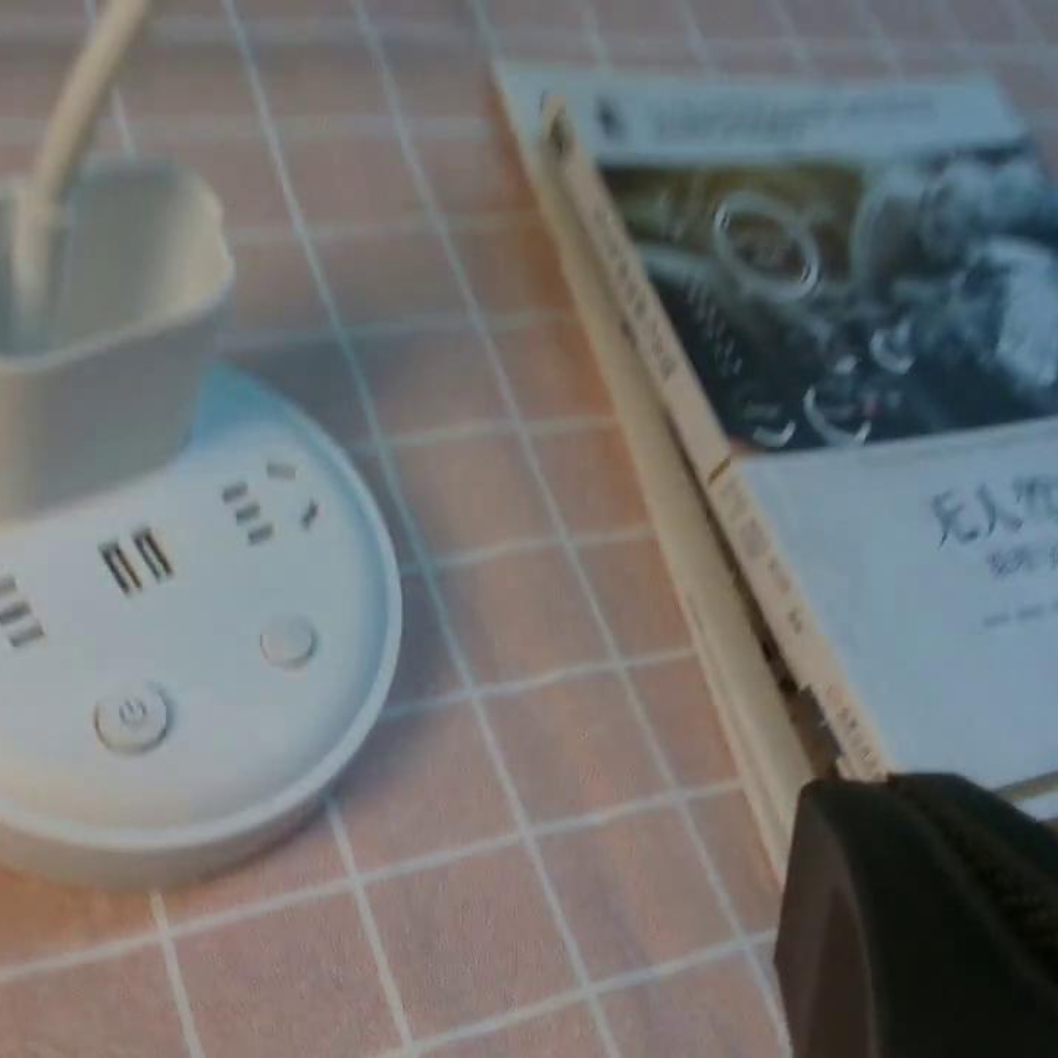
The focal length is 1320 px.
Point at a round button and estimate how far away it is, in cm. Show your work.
Position in the image: (132, 714)
Endpoints: (97, 733), (167, 709)
Size in the image = sqrt((167 - 97)^2 + (733 - 709)^2) = 74 px
Actual size: about 1.6 cm
Depth = focal length * actual size / size in the image = 1320 * 1.6 / 74 = 28.5 cm
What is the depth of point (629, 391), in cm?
41.1
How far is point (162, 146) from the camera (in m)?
0.42
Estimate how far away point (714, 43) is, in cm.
53.2
